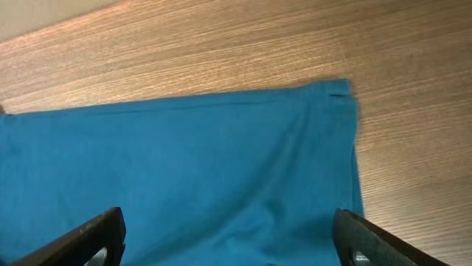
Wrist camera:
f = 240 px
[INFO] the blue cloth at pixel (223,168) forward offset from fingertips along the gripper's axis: 17 cm
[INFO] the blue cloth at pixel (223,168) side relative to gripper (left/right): Left
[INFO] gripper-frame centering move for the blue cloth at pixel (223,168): Left by 1 cm and down by 8 cm
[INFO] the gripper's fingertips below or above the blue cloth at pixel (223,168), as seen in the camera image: Below
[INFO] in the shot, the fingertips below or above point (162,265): Above
